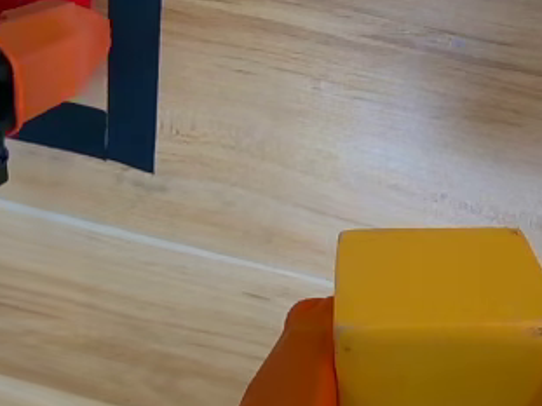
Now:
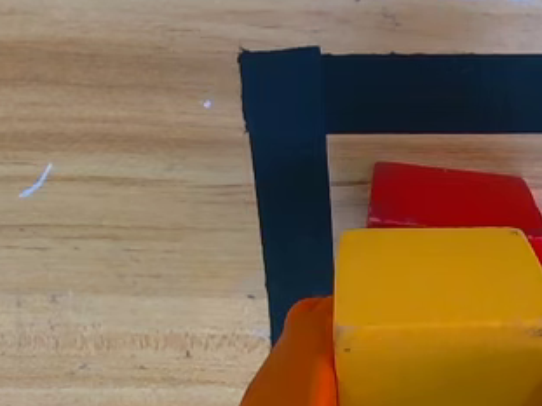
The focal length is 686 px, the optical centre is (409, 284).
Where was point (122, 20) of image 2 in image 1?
out of view
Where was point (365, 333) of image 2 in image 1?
moved
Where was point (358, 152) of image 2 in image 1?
out of view
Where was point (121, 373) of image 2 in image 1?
out of view
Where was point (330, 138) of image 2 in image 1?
out of view
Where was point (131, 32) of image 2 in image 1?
out of view
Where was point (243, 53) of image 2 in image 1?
out of view
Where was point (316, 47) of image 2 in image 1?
out of view
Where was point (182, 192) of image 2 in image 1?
out of view
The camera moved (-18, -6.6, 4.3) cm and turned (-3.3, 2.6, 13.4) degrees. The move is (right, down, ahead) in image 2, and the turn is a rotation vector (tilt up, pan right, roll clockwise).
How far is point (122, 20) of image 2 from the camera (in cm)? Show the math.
In image 1: out of view, so can't triangulate
Depth by eye ≈ 16.3 cm
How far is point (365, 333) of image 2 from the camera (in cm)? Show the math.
In image 1: it moved, so can't triangulate
Depth by eye ≈ 11.7 cm
